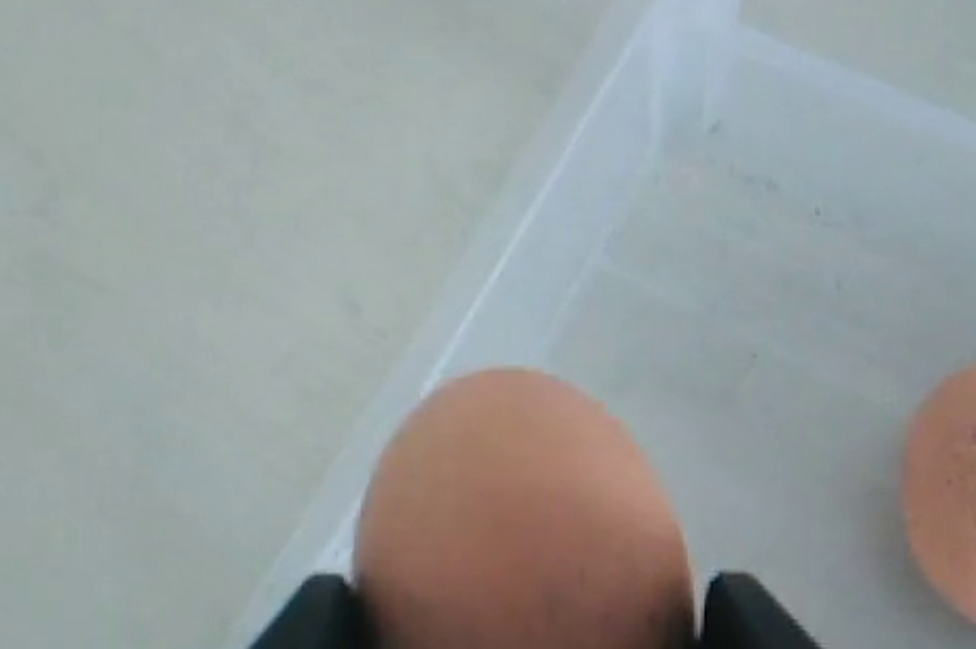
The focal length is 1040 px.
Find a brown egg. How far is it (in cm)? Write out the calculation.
Position in the image: (523, 565)
Edges: (367, 630), (692, 596)
Apparent size = √((692 - 367)² + (630 - 596)²) = 327 px
True size ≈ 3.5 cm
Depth = focal length · true size / apparent size = 1040 · 3.5 / 327 = 11.1 cm
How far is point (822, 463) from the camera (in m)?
0.264
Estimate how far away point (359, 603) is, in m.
0.114
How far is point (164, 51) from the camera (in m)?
0.333
